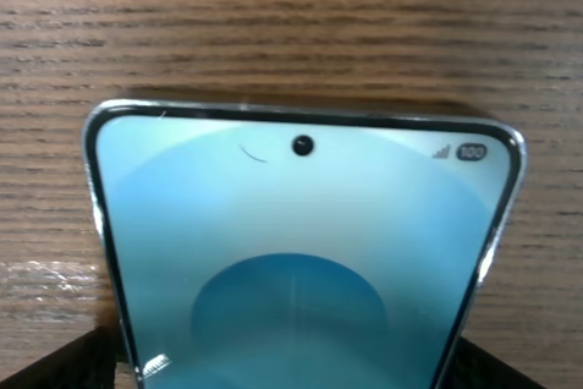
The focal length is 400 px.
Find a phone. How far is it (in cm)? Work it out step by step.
Position in the image: (300, 223)
Opposite edges: (109, 264), (488, 264)
Span in the image = 488 - 109 = 379 px
Real span: about 7.2 cm
Distance = focal length * real span / span in the image = 400 * 7.2 / 379 = 7.6 cm
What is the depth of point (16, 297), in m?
0.091
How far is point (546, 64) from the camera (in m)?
0.066
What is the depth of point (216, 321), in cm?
8.1
